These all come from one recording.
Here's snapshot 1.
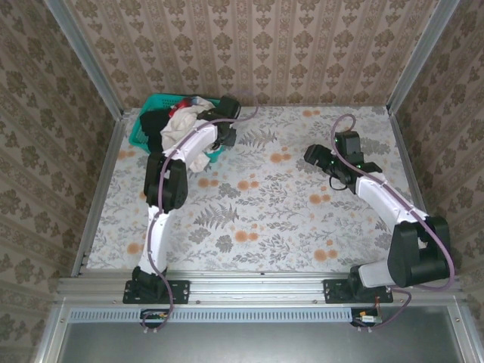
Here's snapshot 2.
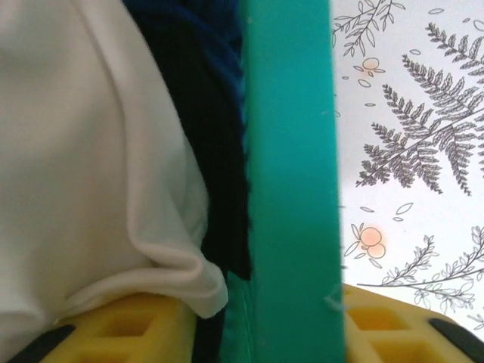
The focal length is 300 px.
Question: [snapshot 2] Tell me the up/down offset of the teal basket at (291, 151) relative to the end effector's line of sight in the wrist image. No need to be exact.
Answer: Nudge it 5 centimeters up.

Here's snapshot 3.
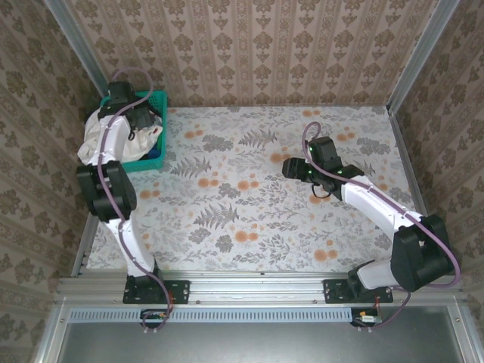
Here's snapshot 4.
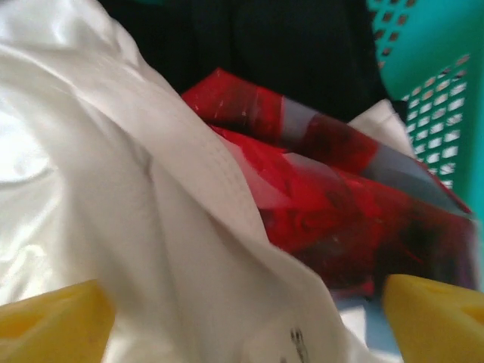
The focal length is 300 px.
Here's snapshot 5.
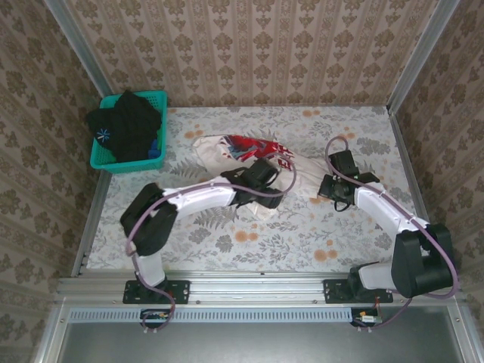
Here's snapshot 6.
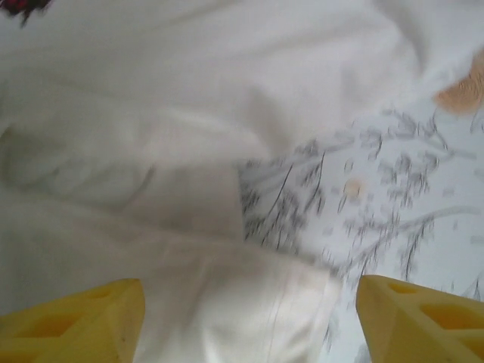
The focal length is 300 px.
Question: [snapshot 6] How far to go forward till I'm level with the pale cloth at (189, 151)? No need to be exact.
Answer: Close to 9 centimeters.

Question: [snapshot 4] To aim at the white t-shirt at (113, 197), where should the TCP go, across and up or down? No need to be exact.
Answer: The offset is 5 centimeters left and 2 centimeters up.

